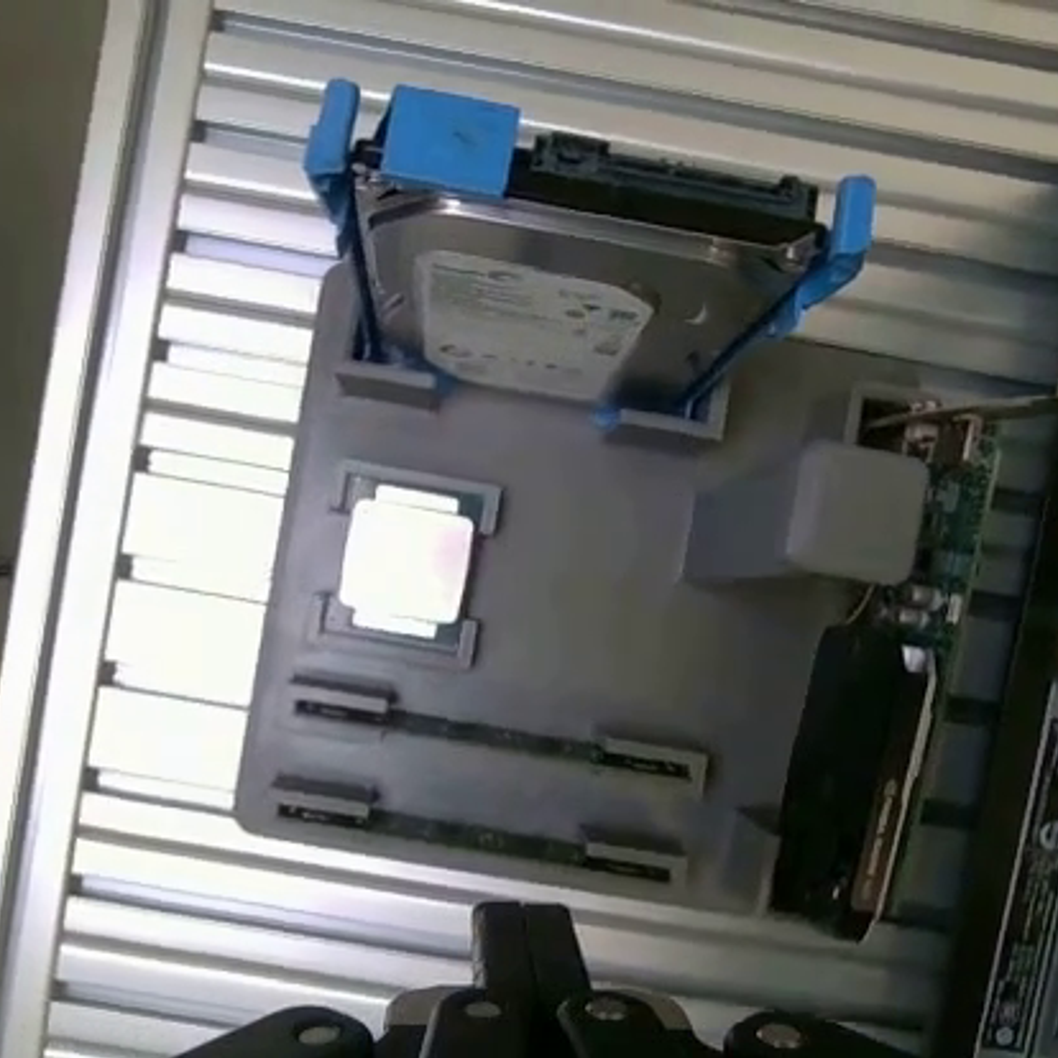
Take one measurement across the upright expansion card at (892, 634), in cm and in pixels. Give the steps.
True size ≈ 15.4 cm
Opposite edges: (821, 921), (947, 420)
Size in the image = √((947 − 821)² + (921 − 420)²) = 517 px
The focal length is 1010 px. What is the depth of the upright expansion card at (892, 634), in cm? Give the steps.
Depth = focal length × true size ÷ size in the image = 1010 × 15.4 ÷ 517 = 30.1 cm
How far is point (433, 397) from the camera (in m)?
0.338
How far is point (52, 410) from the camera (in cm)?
36.5
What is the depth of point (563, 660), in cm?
36.0
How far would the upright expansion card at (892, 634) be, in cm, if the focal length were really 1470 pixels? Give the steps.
Depth = focal length × true size ÷ size in the image = 1470 × 15.4 ÷ 517 = 43.8 cm
